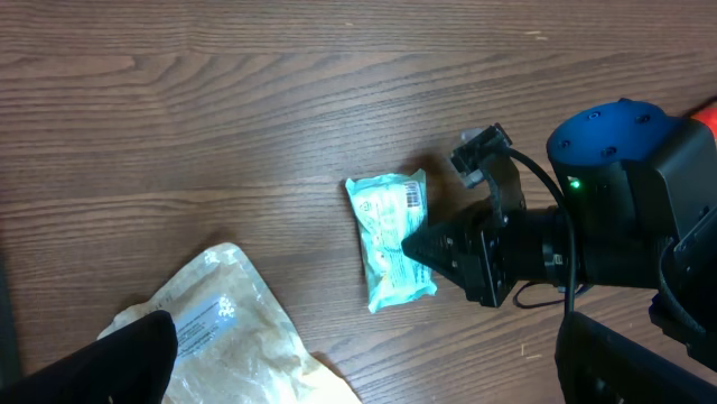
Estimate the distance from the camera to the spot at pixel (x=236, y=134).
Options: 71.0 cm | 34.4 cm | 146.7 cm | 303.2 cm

34.4 cm

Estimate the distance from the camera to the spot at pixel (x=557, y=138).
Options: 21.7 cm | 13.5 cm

21.7 cm

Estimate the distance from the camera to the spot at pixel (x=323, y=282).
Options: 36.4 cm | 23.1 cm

36.4 cm

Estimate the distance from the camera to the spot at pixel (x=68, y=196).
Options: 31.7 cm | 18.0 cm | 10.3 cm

31.7 cm

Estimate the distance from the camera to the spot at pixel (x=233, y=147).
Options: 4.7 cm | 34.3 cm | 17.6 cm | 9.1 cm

34.3 cm

